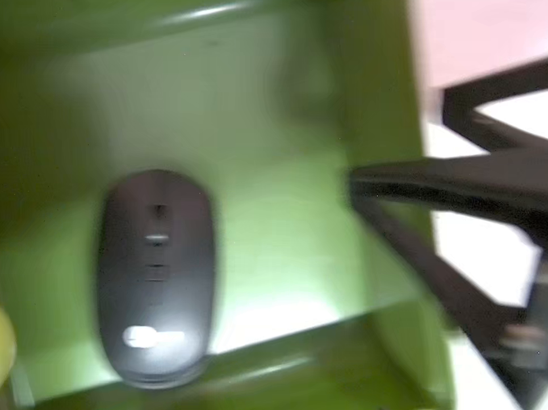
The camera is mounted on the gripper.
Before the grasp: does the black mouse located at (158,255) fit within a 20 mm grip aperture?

no

